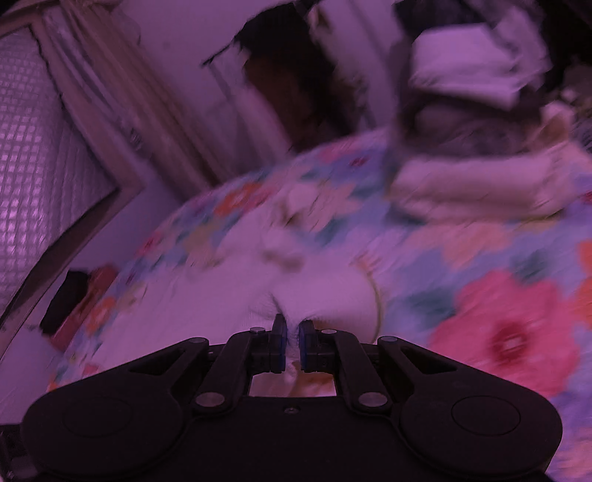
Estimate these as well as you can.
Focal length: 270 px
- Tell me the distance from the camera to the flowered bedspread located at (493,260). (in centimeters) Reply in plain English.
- 25.1 centimetres from the camera.
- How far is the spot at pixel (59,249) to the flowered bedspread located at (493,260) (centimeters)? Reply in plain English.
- Best guess: 151.7 centimetres.
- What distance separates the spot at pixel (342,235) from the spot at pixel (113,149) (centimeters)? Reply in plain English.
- Around 151.3 centimetres.
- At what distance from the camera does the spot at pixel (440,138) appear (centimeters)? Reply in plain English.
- Approximately 30.4 centimetres.
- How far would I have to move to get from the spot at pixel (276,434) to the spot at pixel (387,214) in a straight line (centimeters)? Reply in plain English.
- roughly 41.4 centimetres
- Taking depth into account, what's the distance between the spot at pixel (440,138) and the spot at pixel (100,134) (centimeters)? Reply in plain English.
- It's about 166.3 centimetres.
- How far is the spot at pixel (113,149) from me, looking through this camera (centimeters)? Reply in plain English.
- Somewhere near 127.4 centimetres.
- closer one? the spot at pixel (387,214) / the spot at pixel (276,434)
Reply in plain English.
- I'd say the spot at pixel (276,434).
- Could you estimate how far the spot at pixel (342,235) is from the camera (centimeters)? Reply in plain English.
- Looks like 43.1 centimetres.
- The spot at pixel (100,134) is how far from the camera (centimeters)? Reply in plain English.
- It's roughly 119.4 centimetres from the lens.
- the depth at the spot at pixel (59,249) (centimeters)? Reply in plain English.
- Estimated at 97.9 centimetres.
